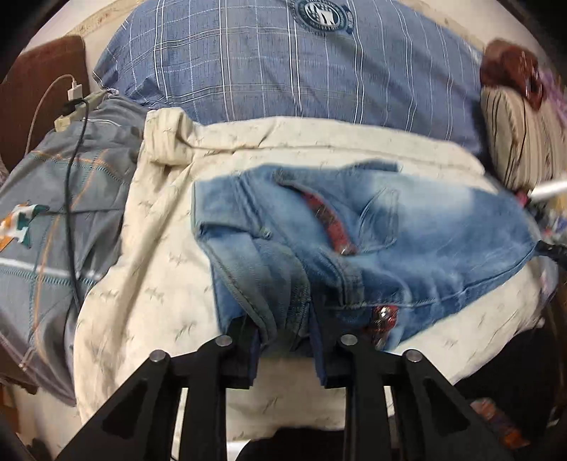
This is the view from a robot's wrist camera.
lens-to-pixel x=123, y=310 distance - 156 millimeters
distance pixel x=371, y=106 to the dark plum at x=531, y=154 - Not in frame
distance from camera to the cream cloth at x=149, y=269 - 204 millimeters
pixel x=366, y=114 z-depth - 413 millimeters
